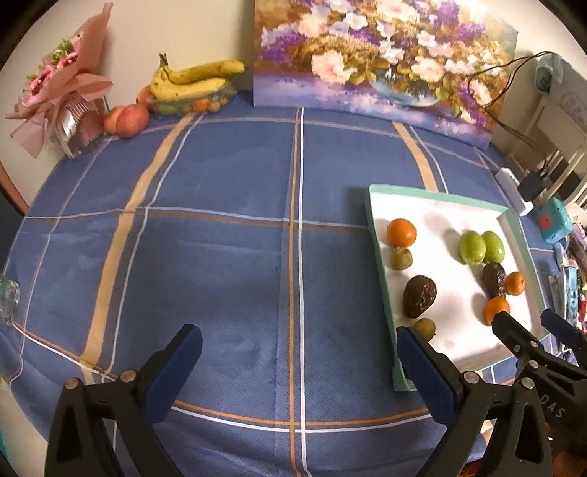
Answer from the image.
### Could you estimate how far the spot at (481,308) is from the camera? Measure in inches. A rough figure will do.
Around 8 in.

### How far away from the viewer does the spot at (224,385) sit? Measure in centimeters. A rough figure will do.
It's roughly 17 cm from the lens.

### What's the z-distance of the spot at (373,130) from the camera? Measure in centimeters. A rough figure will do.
It's about 38 cm away.

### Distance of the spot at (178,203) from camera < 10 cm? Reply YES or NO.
NO

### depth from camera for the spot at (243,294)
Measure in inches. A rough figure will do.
The camera is 8 in from the spot at (243,294).

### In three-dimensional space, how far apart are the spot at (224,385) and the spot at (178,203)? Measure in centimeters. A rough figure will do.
Just about 22 cm.

